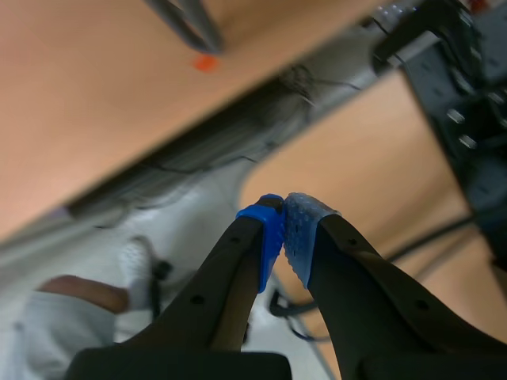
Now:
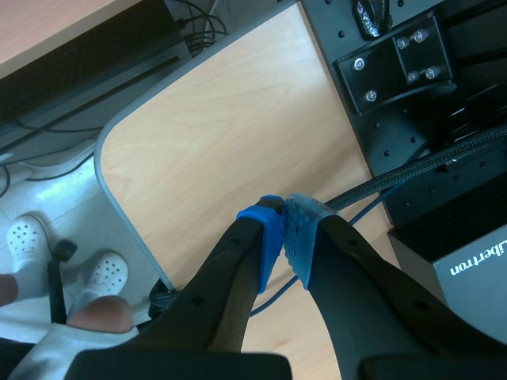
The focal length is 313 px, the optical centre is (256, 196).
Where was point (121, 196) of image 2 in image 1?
hidden
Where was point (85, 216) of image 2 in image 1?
[181, 240]
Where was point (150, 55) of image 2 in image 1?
[261, 110]
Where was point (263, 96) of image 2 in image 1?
[370, 145]
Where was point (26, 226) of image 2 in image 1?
[135, 248]
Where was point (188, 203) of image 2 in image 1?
hidden
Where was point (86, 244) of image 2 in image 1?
[181, 265]
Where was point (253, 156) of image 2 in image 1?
[360, 194]
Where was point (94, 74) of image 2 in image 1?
[218, 127]
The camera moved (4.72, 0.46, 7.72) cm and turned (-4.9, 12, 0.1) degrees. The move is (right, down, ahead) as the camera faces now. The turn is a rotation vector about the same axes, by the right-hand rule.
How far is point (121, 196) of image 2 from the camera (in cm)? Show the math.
Match in image 1: hidden, so can't triangulate
Depth ~ 30.1 cm
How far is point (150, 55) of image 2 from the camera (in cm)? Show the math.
Match in image 1: (261, 110)
Lens distortion: small
With the camera's turn undone = (261, 110) rotated by (4.9, -12, -0.1) degrees = (194, 78)
Parallax in x = 194 - 150 = 44 px
Pixels from centre = 194 - 256 = -62 px
Depth = (focal length * move right - pixels from centre * move ahead) / parallax = (313 * 4.72 - (-62) * 7.72) / 44 = (1477.36 - (-478.64)) / 44 = 1956 / 44 = 44.5 cm
